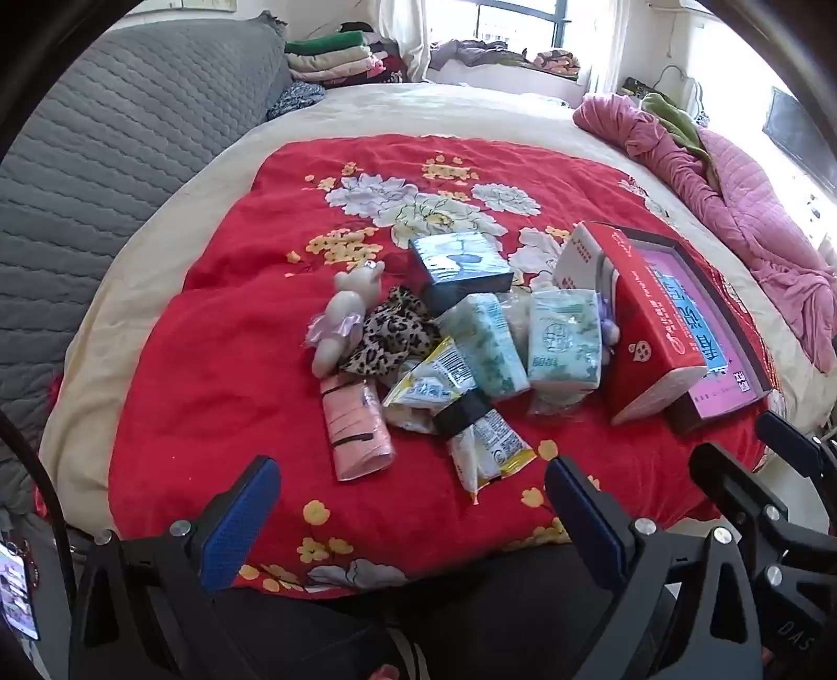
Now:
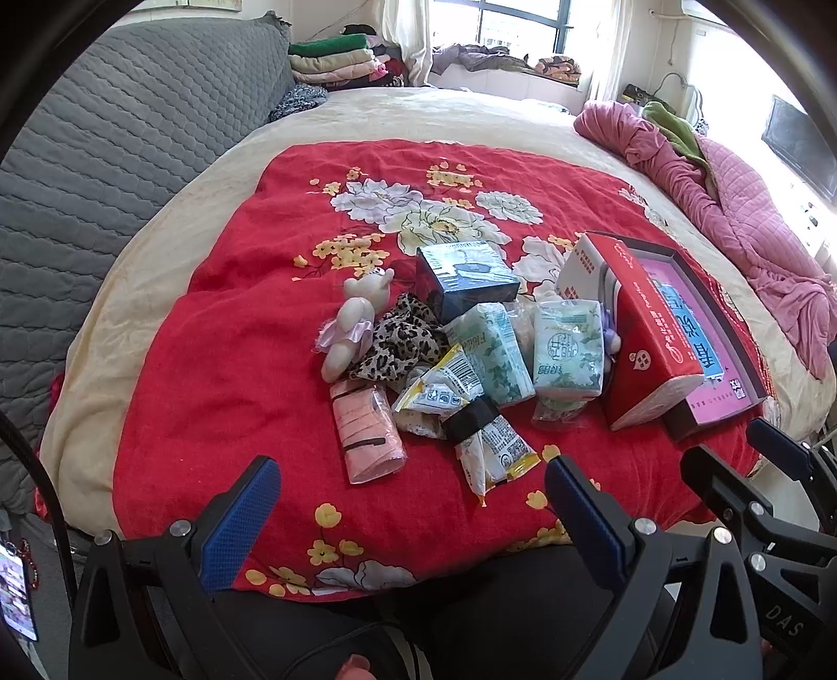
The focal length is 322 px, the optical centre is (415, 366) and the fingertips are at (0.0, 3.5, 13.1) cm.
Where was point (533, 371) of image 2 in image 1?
[528, 363]
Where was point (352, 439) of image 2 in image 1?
[341, 435]
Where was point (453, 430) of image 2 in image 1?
[444, 425]
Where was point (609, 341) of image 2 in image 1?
[607, 332]
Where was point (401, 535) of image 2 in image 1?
[391, 533]
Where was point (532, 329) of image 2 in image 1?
[527, 320]
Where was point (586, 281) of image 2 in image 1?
[583, 271]
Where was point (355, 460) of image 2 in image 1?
[343, 456]
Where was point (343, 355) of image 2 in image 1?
[332, 349]
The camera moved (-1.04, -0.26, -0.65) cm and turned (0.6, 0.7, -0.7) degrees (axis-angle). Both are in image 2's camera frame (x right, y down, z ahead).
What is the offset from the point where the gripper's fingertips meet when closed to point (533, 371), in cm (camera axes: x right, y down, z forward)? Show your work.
In image 1: (528, 363)
Lens distortion: small
Corrected for the turn = (528, 363) rotated by (-0.6, -0.7, 0.7) degrees = (524, 368)
Parallax in x = 524 - 533 = -9 px, too small to triangulate
Depth by eye ≈ 23.4 cm
Right of the camera ≈ 9.0 cm
Down from the camera ≈ 0.4 cm
From the fingertips = (right, down, depth) - fingertips = (9.0, 0.4, 23.4) - (0.0, 3.5, 13.1) = (9.0, -3.1, 10.3) cm
Between the fingers? no
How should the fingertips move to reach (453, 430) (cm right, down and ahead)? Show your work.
In image 1: (444, 425)
Lens distortion: small
Corrected for the turn = (444, 425) rotated by (-0.6, -0.7, 0.7) degrees = (439, 429)
Parallax in x = 439 - 453 = -14 px
Pixels from centre = 439 - 415 = 24 px
Depth = (focal length · move right - pixels from centre · move ahead) / parallax = (322 · (-1.04) - 24 · (-0.65)) / (-14) = (-334.88 - (-15.6)) / (-14) = -319.28 / (-14) = 22.8 cm
Right of the camera ≈ 2.7 cm
Down from the camera ≈ 4.7 cm
From the fingertips = (right, down, depth) - fingertips = (2.7, 4.7, 22.8) - (0.0, 3.5, 13.1) = (2.7, 1.2, 9.7) cm
Between the fingers? no
